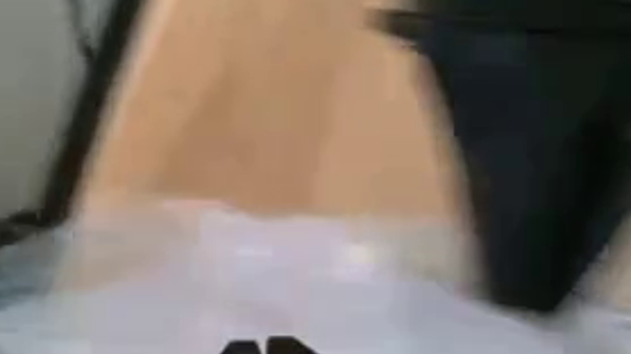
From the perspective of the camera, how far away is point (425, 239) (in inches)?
11.59

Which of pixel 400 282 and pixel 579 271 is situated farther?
pixel 400 282

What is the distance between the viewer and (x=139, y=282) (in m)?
0.289

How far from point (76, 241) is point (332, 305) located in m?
0.109

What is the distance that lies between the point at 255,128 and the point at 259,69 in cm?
2.8

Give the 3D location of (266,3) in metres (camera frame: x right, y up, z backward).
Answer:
(-0.023, 0.076, -0.336)

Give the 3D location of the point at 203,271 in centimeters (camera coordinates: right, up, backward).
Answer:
(-4.5, -3.8, -29.1)

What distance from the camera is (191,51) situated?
0.329m

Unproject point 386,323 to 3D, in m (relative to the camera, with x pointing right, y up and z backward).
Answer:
(0.027, -0.056, -0.284)

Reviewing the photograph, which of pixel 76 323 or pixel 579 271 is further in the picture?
pixel 76 323

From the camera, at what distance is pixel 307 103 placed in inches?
12.50

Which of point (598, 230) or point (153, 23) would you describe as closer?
point (598, 230)

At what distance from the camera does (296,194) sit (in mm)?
302

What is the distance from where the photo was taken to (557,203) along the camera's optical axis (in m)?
0.158

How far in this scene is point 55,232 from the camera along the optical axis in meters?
0.298

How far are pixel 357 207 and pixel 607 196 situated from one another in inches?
6.04

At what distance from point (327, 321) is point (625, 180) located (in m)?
0.155

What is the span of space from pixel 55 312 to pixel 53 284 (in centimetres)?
1.2

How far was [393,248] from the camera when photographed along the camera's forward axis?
293mm

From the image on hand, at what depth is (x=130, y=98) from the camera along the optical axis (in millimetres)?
321
